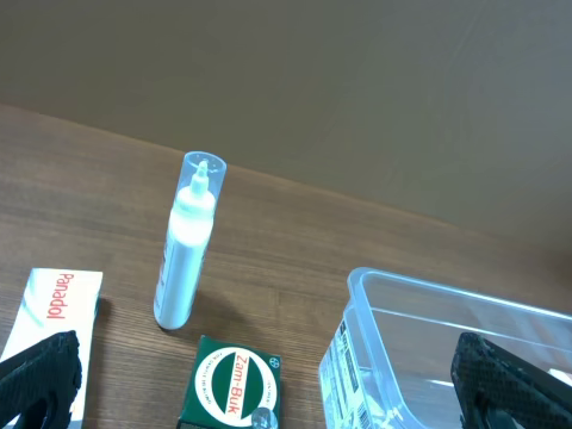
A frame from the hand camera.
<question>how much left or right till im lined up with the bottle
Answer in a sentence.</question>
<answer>Lining my fingers up with the bottle takes a sideways move of 0.057 m left.</answer>
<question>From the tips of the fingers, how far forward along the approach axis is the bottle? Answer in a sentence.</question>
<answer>Counting only the direction the gripper points, the bottle is ahead of the jaw tips by 0.156 m.</answer>
